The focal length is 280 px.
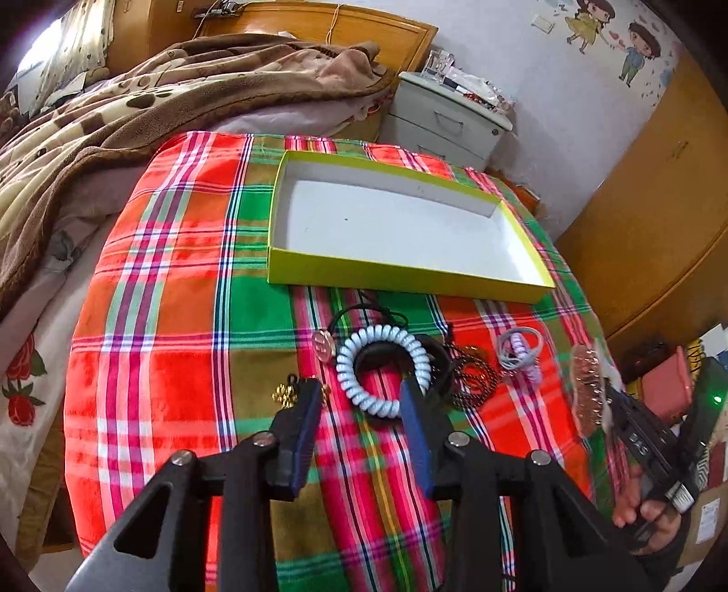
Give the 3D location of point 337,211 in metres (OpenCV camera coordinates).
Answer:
(-0.021, -0.095, 0.250)

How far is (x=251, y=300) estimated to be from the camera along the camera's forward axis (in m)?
0.179

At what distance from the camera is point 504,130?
666mm

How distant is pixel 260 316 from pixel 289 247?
65mm

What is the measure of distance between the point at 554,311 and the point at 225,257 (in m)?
0.346

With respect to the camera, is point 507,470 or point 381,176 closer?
point 507,470

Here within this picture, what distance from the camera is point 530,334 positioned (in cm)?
24.1

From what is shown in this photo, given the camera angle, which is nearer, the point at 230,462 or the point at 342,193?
the point at 230,462

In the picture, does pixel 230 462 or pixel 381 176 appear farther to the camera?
pixel 381 176

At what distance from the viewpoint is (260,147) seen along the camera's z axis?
10.92 inches

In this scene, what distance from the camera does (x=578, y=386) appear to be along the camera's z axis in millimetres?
186

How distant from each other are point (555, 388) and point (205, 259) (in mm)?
328

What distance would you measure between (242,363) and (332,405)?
0.059 m

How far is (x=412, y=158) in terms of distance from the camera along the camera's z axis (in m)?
0.361

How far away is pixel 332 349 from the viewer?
159 millimetres

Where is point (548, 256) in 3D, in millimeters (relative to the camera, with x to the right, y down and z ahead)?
(276, -84, 338)

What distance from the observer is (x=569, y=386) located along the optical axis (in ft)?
0.737

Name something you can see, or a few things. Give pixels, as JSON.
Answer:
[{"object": "coil band", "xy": [382, 369]}]
